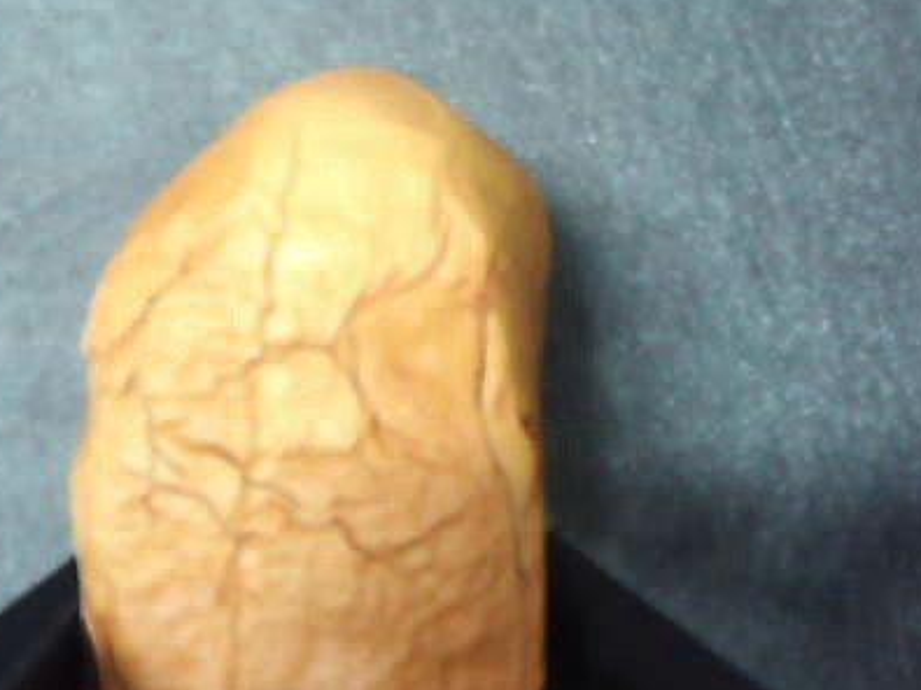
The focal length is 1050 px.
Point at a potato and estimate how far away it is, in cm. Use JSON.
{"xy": [308, 476], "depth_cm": 8.9}
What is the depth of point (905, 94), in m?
0.14
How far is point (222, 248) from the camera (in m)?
0.10
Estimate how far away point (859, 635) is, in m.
0.14
